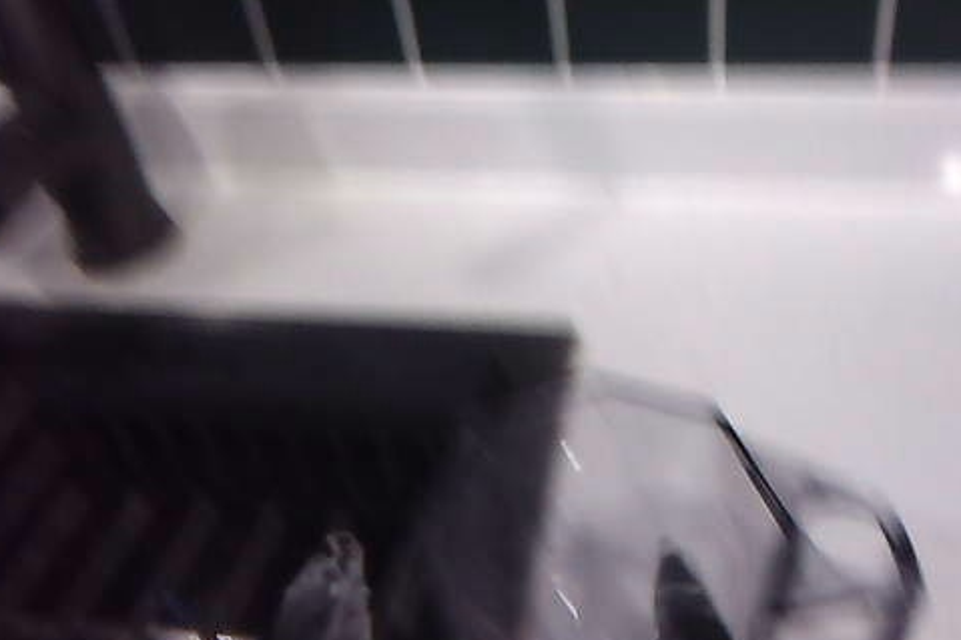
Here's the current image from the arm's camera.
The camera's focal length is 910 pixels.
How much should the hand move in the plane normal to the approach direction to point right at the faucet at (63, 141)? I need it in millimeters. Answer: 228 to the left / 98 down
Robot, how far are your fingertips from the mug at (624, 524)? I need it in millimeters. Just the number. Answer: 224
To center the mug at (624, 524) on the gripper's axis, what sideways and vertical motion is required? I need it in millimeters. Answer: 16 to the right / 168 down
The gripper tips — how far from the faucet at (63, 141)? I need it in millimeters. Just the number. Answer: 382
